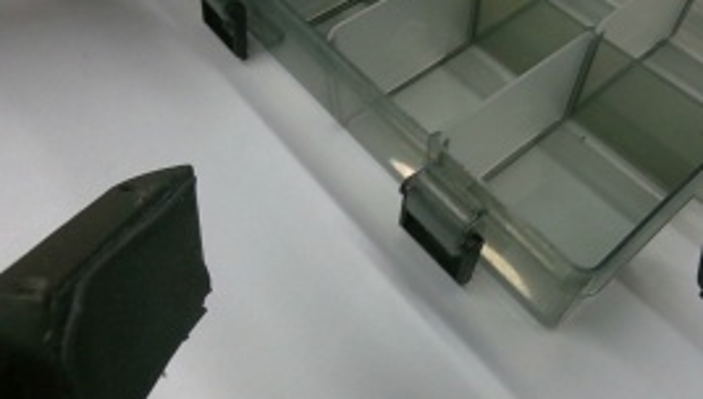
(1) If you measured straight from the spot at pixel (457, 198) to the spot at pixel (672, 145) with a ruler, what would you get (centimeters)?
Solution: roughly 7.4 cm
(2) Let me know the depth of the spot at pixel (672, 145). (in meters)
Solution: About 0.160 m from the camera.
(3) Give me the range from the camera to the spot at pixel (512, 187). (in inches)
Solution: The camera is 7.1 in from the spot at pixel (512, 187).
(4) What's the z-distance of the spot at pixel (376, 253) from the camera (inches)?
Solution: Close to 6.9 in.
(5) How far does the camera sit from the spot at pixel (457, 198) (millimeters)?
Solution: Estimated at 140 mm.
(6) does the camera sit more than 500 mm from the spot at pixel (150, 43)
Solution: No
